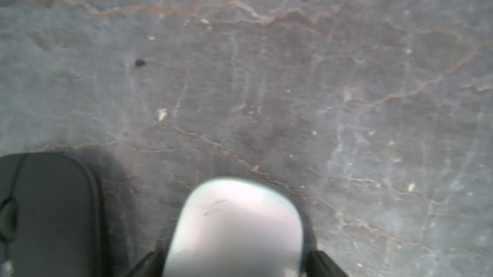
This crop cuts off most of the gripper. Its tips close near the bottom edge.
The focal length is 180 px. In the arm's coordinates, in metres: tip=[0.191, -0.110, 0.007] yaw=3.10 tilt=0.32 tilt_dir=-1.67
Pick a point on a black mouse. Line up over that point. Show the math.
Black mouse: pixel (33, 233)
Spot straight below the gripper: (232, 263)
Gap right in the picture ≈ -0.075 m
Gap up in the picture ≈ 0.028 m
Picture right, in the arm's axes = (cos(yaw), sin(yaw)) = (cos(3.10), sin(3.10)) = (-0.999, 0.042)
Picture up, in the arm's axes = (-sin(yaw), cos(yaw)) = (-0.042, -0.999)
Move = gap right * picture right + gap up * picture up = -0.075 * (-0.999, 0.042) + 0.028 * (-0.042, -0.999) = (0.074, -0.031) m
Goal = tip + move = (0.191, -0.110) + (0.074, -0.031) = (0.265, -0.141) m
Distance to move = sqrt(0.074^2 + (-0.031)^2) = 0.080 m
Lined up before moving (within 0.02 m)? 0.080 >= 0.02, so no
